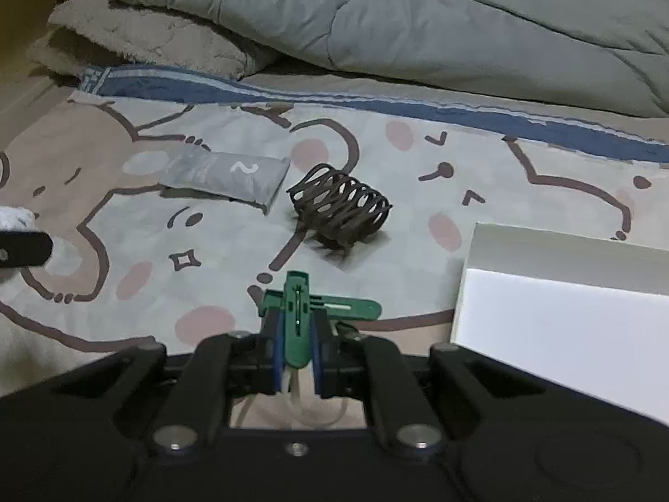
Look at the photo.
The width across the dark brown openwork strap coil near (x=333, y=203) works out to 8 centimeters.
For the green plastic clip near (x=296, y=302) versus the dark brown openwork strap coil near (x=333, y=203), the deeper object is the dark brown openwork strap coil.
